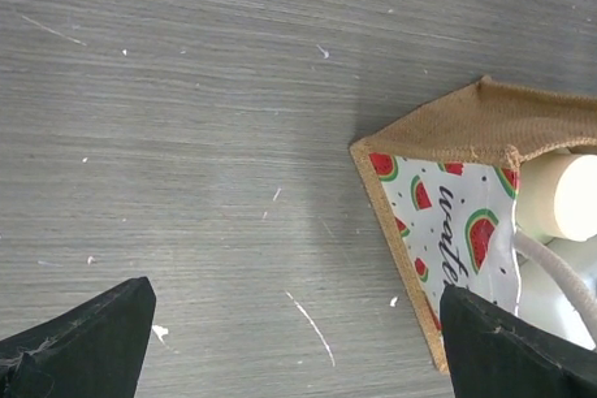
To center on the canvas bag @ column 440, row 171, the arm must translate right.
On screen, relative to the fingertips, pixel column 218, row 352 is lower.
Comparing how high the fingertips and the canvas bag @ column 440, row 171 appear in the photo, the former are lower.
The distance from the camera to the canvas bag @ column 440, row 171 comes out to 0.322 m.
